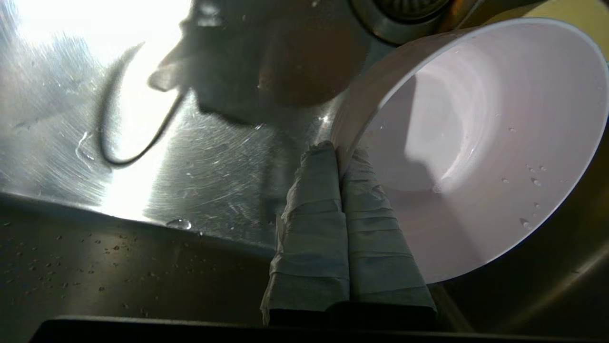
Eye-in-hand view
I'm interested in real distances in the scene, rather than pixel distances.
Q1. Compute the norm of the vector from pixel (x=135, y=287) to pixel (x=283, y=93).
A1. 6.7 inches.

Q2. between pixel (x=495, y=297) and pixel (x=263, y=71) which is further from camera
A2. Pixel (x=495, y=297).

Q3. What's the depth to pixel (x=230, y=72)?
A3. 8.3 inches.

Q4. Could you estimate how far pixel (x=70, y=80) is from the camera?
A4. 7.3 inches.

Q5. How far do you reckon pixel (x=70, y=80) is from pixel (x=230, y=72)?
A5. 3.8 inches.

Q6. how much further back is pixel (x=482, y=288) compared to pixel (x=283, y=93)
A6. 4.5 inches.

